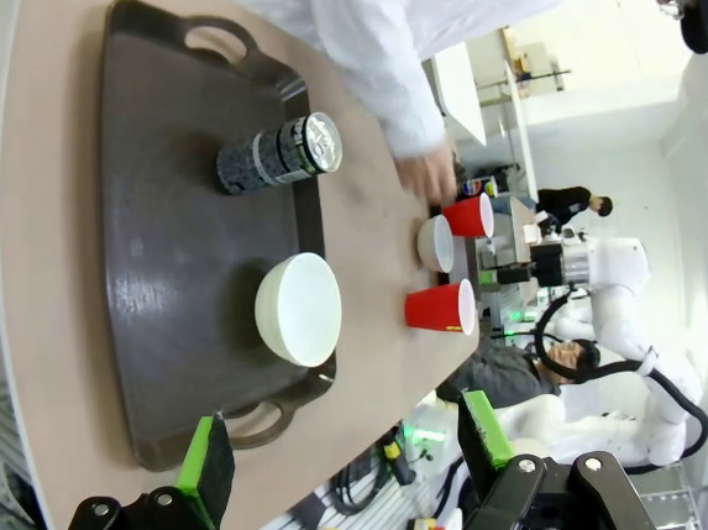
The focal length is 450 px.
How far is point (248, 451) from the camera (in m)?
0.409
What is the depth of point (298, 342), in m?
0.412
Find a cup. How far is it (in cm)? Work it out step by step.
Pixel: (444, 307)
Edge pixels: (439, 287), (439, 330)
Apparent size = 330 − 287 = 43 px
Actual size ≈ 7.5 cm
Distance from the camera = focal length × actual size / apparent size = 450 × 7.5 / 43 = 78.5 cm
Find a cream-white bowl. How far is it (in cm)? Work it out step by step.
Pixel: (298, 298)
Edge pixels: (297, 255), (297, 363)
Apparent size = 363 − 255 = 108 px
Actual size ≈ 10.2 cm
Distance from the camera = focal length × actual size / apparent size = 450 × 10.2 / 108 = 42.5 cm
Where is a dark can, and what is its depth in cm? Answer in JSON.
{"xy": [298, 150], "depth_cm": 35.4}
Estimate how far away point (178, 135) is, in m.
0.384
